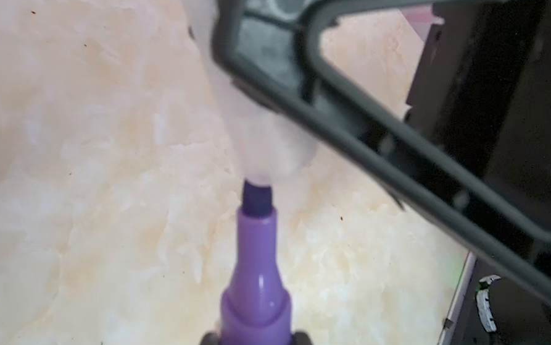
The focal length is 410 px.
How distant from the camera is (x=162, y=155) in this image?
0.296 metres

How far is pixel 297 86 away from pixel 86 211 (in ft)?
0.745

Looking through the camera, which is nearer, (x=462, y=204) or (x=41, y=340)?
(x=462, y=204)

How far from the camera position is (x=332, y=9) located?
2.39 inches

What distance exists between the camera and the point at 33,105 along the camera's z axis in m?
0.255

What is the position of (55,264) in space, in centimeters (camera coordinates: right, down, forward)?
(-12.5, 4.7, 23.6)

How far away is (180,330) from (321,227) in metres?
0.144

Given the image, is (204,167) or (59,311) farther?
(204,167)

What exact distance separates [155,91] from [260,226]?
258 mm

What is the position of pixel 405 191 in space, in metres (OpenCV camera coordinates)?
(0.022, 0.003, 0.073)

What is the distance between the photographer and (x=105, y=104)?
0.283 metres

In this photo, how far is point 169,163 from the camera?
29.8 centimetres

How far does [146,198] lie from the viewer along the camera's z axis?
280 millimetres

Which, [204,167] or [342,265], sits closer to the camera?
[204,167]

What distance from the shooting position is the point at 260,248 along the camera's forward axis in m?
0.080

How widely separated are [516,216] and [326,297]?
27.8cm

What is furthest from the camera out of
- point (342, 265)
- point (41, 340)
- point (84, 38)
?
point (342, 265)

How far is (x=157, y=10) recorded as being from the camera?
337 mm

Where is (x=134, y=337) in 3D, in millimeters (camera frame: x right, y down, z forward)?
(-82, 87, 249)

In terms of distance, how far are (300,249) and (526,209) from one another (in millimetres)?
268

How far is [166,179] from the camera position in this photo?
0.293m

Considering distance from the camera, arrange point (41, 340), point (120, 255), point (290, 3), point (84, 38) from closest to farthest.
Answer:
point (290, 3) → point (41, 340) → point (120, 255) → point (84, 38)
